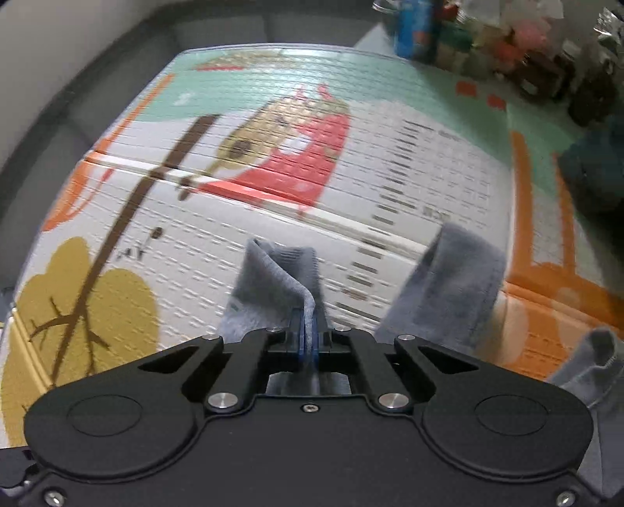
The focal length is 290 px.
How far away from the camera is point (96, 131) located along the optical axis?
990 millimetres

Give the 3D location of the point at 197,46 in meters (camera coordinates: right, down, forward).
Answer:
(-0.602, -1.079, 1.230)

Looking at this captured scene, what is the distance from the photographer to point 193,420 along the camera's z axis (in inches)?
1.86

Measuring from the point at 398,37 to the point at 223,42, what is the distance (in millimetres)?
1246

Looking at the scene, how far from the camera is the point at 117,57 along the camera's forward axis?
909mm

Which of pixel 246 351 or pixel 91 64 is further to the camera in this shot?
pixel 91 64

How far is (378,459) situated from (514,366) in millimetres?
192

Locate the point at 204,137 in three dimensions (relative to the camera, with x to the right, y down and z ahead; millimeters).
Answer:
(-119, -123, 302)

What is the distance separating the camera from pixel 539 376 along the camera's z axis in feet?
0.501

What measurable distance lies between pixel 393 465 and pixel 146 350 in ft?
0.708

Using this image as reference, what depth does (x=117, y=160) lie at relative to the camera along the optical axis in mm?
312

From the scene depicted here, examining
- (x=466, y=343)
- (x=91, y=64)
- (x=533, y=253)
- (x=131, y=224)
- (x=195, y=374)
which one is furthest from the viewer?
(x=91, y=64)

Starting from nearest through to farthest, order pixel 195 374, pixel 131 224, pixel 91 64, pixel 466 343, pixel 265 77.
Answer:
1. pixel 195 374
2. pixel 466 343
3. pixel 131 224
4. pixel 265 77
5. pixel 91 64

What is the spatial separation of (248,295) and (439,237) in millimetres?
128

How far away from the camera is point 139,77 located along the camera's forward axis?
1.079 meters

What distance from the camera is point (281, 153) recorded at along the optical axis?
0.273m

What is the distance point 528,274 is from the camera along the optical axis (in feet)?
0.643

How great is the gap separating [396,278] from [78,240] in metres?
0.335

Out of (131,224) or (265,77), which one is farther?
(265,77)

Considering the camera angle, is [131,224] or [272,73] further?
[272,73]

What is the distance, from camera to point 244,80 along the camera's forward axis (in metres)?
0.348

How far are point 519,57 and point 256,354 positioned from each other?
52.6 centimetres

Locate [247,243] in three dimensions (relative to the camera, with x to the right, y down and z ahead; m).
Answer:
(-0.046, -0.001, 0.216)
